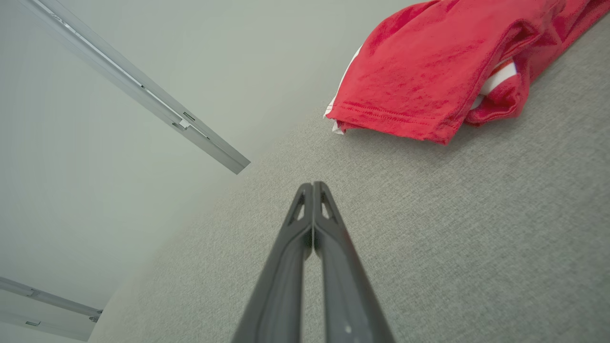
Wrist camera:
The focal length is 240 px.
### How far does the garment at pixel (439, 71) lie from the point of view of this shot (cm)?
about 17.8 cm

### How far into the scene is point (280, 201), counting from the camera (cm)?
about 29.5 cm

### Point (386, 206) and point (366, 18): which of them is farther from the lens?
point (366, 18)

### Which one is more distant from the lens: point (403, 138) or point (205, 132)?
point (205, 132)

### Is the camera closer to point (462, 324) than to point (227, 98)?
yes

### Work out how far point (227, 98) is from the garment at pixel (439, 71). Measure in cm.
about 62.5 cm

